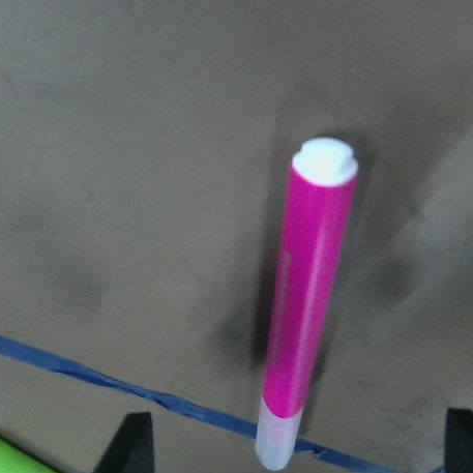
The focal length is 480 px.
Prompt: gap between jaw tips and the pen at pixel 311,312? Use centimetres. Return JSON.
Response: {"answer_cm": 4.8}

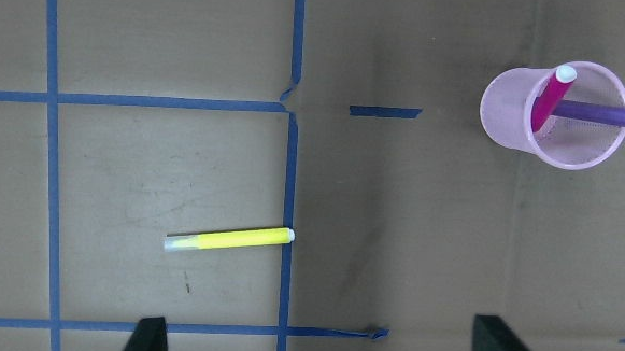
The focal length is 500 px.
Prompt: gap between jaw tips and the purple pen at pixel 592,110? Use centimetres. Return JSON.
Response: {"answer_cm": 37.1}

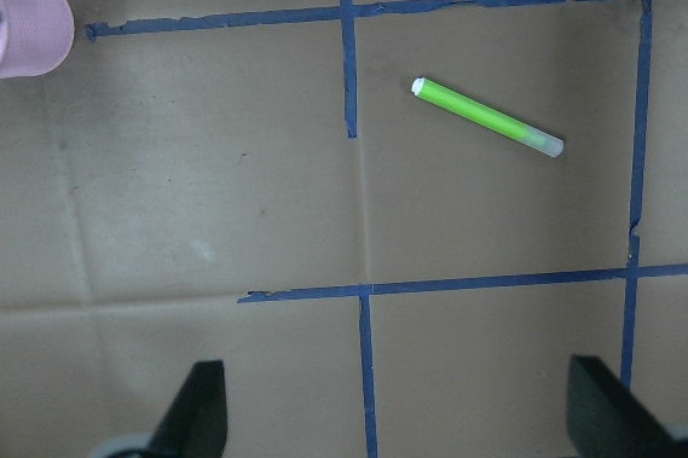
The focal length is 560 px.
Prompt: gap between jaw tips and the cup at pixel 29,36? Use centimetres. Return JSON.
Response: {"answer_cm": 35.2}

